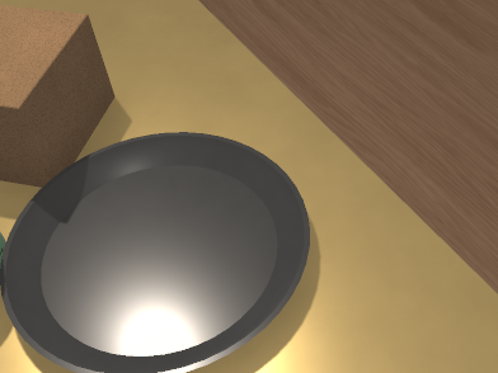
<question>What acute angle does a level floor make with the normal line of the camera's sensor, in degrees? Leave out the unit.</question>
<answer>47</answer>
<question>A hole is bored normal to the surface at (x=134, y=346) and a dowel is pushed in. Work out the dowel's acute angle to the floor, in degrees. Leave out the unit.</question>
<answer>90</answer>
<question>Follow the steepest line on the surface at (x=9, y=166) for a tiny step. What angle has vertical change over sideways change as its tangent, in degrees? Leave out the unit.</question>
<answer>90</answer>
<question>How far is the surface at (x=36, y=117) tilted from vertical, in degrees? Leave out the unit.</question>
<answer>0</answer>
